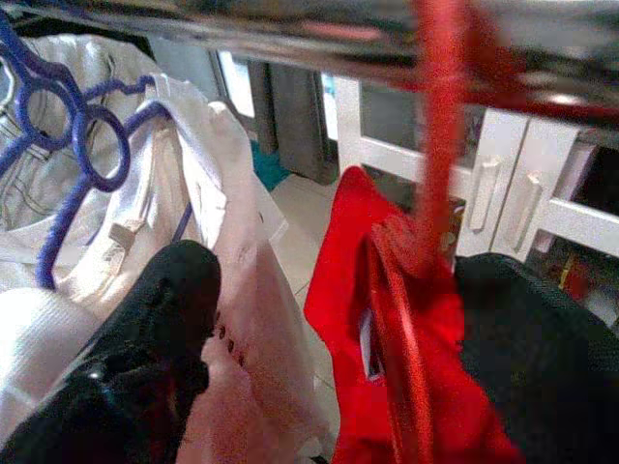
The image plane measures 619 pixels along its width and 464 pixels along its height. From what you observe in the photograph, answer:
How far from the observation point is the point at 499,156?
2.047 ft

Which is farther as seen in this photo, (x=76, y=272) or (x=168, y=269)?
(x=76, y=272)

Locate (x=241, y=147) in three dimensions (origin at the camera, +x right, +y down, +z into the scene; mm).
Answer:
(-59, -73, 361)

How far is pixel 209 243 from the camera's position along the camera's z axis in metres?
0.307

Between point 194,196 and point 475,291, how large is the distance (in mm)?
249

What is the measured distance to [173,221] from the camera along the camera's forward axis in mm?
293

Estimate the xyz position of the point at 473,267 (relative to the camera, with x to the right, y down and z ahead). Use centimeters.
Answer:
(4.2, 1.0, 9.6)

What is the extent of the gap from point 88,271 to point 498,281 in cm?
21.2

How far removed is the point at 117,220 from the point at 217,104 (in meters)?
0.148

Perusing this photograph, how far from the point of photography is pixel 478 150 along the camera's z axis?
2.110 feet

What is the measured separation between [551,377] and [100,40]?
46.2cm

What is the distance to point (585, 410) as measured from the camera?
0.204 feet

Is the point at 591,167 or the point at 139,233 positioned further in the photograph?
the point at 591,167

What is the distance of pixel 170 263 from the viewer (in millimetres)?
86

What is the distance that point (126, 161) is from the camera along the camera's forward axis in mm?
235

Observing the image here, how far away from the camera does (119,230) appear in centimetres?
24.2

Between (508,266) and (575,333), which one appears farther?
(508,266)

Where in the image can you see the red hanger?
(437, 145)
